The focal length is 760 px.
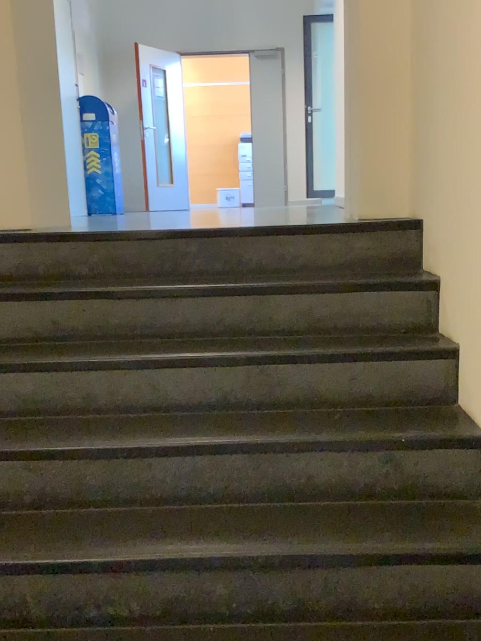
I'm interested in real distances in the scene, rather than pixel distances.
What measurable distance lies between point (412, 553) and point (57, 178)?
2289mm

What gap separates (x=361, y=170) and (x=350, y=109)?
9.0 inches

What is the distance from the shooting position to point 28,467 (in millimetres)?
1942

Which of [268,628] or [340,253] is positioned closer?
[268,628]

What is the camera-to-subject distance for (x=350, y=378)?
2145mm

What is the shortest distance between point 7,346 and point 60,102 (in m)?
1.38

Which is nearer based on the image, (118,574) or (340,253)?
(118,574)

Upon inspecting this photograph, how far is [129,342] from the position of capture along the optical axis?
2.37 m

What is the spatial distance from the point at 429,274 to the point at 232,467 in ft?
3.35

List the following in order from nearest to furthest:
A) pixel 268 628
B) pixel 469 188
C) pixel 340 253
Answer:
1. pixel 268 628
2. pixel 469 188
3. pixel 340 253

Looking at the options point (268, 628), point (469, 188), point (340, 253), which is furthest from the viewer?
point (340, 253)

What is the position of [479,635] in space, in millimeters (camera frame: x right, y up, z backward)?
(505, -665, -1575)

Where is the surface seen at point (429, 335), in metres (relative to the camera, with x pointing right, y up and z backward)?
(0.57, -0.04, -2.30)

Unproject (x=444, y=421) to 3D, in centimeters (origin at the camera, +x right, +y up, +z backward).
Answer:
(54, -27, -201)

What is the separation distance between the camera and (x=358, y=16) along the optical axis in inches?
110

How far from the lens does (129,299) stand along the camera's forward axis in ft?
8.07

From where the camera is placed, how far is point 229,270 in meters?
2.57

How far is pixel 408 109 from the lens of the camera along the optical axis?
2826 millimetres

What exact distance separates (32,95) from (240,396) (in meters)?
1.63

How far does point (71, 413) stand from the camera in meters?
2.12

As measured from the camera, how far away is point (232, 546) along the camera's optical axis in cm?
170

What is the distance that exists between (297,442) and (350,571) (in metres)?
0.37
